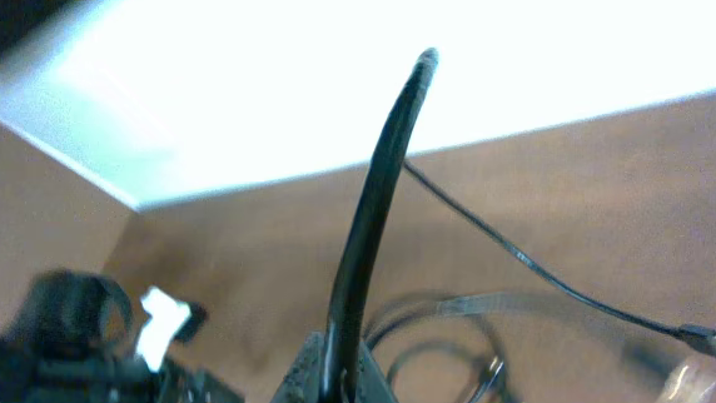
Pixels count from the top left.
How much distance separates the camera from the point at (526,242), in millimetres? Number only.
481

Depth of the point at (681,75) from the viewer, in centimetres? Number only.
48.0

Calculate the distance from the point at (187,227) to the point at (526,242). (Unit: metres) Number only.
0.662

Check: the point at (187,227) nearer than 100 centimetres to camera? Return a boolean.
True

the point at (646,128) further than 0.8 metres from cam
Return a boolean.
False

